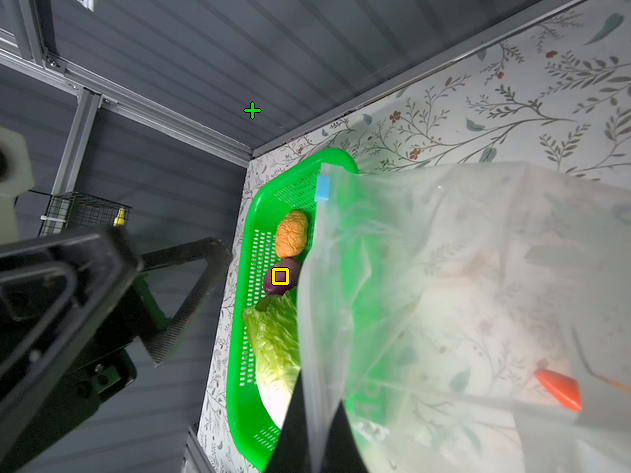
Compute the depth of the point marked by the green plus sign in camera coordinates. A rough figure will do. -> 61 cm
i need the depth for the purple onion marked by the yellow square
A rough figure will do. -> 44 cm
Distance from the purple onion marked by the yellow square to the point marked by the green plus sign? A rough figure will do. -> 38 cm
